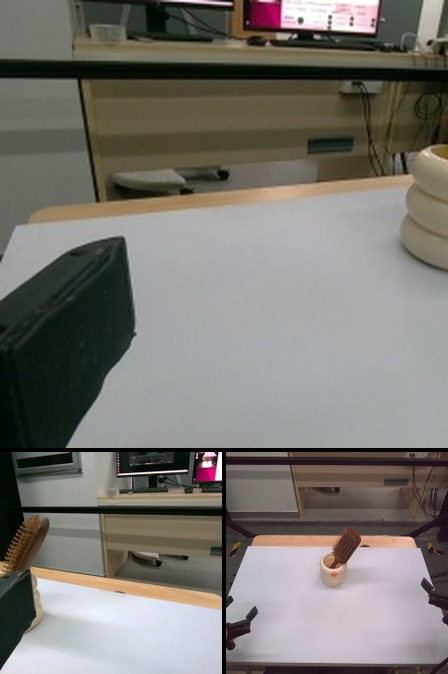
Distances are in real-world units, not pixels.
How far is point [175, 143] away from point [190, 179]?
0.80 m
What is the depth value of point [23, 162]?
1.37 m
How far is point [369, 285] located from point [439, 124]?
1.65 m
